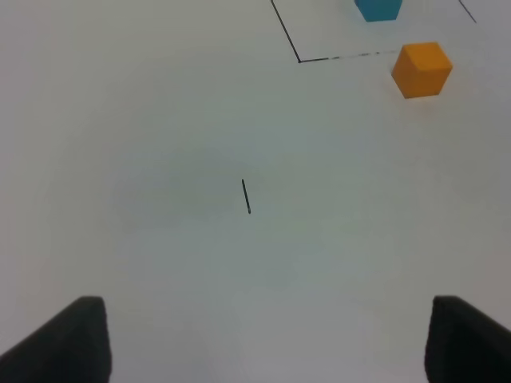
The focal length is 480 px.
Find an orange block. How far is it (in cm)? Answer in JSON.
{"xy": [423, 68], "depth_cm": 49.6}
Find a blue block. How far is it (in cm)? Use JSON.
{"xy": [370, 13], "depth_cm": 58.6}
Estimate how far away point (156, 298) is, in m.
0.375
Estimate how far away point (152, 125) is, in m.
0.476
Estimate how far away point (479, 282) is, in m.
0.400
